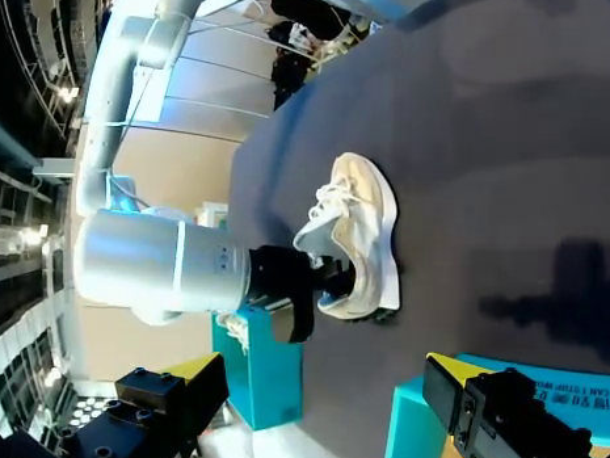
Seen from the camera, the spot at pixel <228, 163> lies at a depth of 241.3 centimeters.
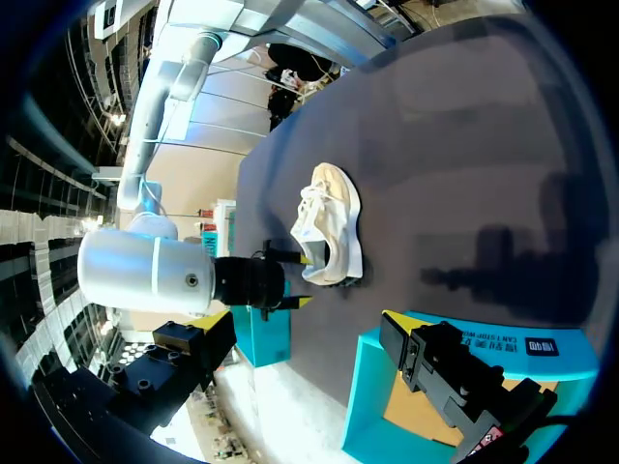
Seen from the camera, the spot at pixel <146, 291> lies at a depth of 17.3 centimeters.
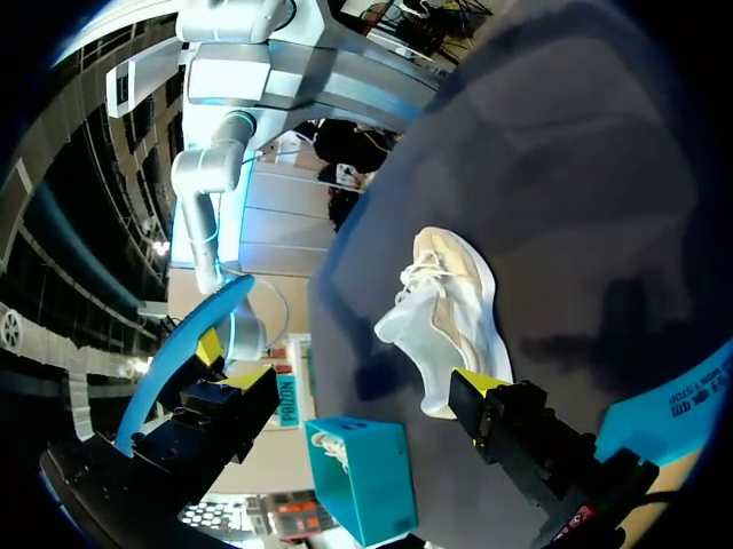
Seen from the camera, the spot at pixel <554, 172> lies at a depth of 21.4 centimeters.
